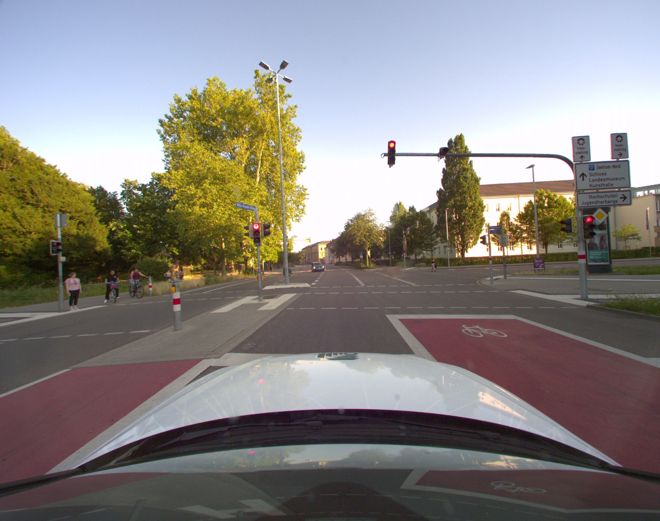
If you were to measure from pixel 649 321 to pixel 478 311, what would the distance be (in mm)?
3556

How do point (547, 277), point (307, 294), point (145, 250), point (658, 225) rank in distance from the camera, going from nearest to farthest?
1. point (307, 294)
2. point (547, 277)
3. point (145, 250)
4. point (658, 225)

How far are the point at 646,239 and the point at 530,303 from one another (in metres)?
64.4

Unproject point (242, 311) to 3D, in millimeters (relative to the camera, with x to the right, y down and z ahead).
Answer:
(-3002, 1694, 8062)

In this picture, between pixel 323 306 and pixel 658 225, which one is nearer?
pixel 323 306

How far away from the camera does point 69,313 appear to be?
425 inches

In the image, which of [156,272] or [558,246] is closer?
[156,272]

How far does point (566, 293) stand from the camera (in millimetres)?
9939

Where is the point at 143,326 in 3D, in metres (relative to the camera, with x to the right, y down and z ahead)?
(-5.39, 1.87, 6.96)

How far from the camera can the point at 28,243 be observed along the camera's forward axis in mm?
23629

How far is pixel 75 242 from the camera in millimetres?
26053

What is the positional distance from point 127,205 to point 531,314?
168 feet

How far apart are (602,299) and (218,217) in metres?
26.1

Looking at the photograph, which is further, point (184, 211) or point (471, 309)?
point (184, 211)

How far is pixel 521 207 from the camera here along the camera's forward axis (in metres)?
51.4

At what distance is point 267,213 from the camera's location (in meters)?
36.9

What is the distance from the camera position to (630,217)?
4873cm

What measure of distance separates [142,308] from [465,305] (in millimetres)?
12598

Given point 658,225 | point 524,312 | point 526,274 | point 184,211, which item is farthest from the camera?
point 658,225

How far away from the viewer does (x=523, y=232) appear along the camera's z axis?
4234 cm

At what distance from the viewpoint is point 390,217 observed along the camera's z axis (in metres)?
55.7

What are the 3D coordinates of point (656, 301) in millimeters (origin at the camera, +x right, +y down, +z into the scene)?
(8267, 1072, 6350)

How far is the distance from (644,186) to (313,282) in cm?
7133
